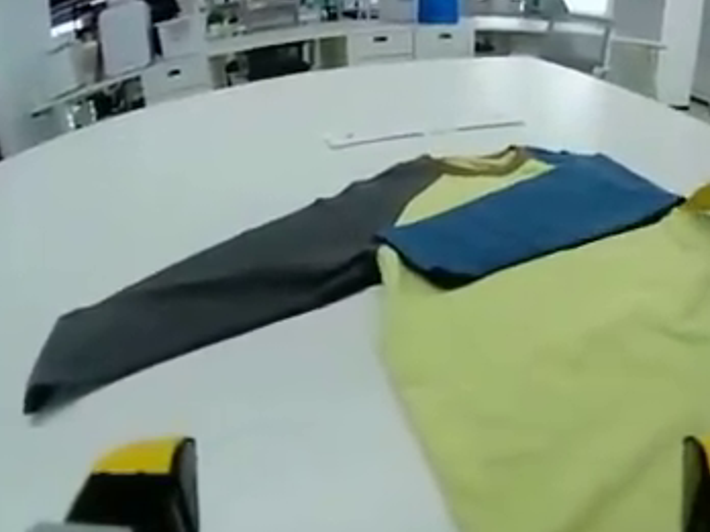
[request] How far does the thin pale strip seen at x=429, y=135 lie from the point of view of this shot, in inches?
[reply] About 22.5 in.
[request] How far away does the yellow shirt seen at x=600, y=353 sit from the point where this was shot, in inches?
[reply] About 9.0 in.
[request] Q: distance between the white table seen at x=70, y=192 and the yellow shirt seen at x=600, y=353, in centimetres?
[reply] About 71.7 cm.
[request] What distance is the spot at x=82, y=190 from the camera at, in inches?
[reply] About 22.3 in.
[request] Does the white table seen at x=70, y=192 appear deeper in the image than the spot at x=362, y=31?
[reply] No.
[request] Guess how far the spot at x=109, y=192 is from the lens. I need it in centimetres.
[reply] About 53.8 cm.
